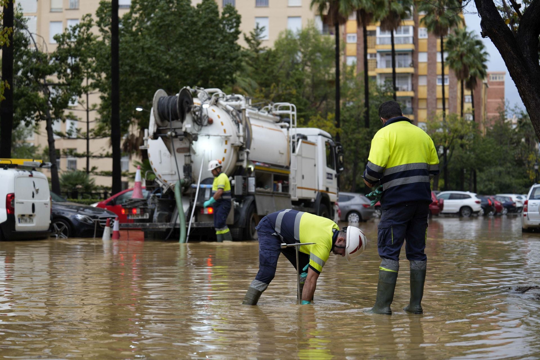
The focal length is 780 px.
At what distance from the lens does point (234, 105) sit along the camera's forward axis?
61.2 feet

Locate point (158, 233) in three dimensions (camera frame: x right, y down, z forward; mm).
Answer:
(-2798, 1355, 19594)

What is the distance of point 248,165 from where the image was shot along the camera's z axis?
18.3 metres

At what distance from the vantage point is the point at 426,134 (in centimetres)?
701

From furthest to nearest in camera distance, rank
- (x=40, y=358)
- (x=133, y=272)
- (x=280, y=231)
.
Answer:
(x=133, y=272), (x=280, y=231), (x=40, y=358)

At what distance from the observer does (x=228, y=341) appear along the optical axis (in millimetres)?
5734

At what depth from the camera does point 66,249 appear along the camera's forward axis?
50.3ft

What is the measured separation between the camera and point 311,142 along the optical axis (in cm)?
2212

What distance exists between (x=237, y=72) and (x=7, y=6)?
82.6 ft

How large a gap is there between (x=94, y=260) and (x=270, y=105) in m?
9.13

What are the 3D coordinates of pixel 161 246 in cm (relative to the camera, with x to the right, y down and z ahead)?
(-235, 143, 1678)

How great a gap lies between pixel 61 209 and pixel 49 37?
169 feet

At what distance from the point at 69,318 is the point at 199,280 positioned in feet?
10.9

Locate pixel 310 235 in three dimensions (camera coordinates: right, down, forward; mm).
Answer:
(382, 519, 7273)

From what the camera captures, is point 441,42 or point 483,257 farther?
point 441,42

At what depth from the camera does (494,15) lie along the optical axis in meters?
8.86

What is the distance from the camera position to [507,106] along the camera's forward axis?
72.1m

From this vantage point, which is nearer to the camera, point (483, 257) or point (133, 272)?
point (133, 272)

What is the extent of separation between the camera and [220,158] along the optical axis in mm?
17797

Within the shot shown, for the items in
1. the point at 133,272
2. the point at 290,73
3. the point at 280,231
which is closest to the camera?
the point at 280,231

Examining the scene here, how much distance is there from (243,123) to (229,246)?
3.39m

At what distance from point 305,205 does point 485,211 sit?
28663 millimetres

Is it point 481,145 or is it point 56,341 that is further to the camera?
point 481,145
